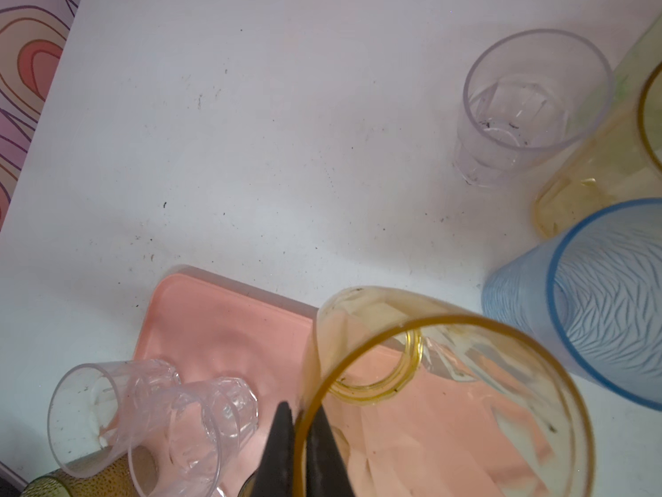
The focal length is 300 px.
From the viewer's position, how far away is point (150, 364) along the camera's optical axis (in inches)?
12.08

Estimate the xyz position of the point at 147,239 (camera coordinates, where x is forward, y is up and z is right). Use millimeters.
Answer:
(356, 11, -236)

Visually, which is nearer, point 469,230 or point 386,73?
point 469,230

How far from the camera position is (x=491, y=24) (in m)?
0.322

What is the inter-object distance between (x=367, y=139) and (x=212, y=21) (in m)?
0.283

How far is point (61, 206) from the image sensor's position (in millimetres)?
394

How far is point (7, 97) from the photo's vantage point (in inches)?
16.89

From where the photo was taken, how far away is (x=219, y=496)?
286 millimetres

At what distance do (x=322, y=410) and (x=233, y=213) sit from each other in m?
0.290

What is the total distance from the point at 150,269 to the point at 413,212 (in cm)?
31.3

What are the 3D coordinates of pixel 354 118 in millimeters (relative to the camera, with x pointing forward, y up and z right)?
(332, 134, 24)

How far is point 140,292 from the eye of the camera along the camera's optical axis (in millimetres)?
345

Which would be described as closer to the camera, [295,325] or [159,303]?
[295,325]

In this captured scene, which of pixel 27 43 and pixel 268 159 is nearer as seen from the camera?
pixel 268 159

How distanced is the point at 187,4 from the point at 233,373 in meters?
0.481

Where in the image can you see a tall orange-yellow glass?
(463, 396)

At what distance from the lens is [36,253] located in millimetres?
388

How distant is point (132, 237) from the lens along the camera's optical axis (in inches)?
14.20
